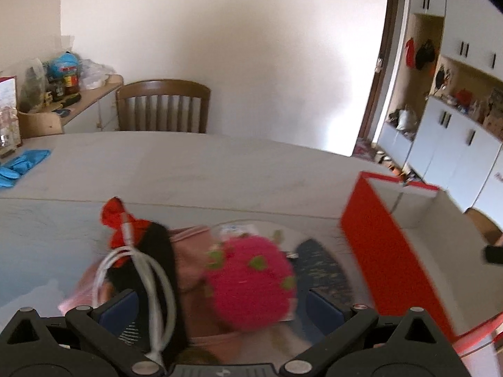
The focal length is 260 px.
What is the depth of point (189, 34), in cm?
95.8
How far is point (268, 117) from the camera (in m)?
1.24
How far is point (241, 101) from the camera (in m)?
1.19
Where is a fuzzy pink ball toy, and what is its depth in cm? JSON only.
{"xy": [251, 277], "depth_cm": 23.2}
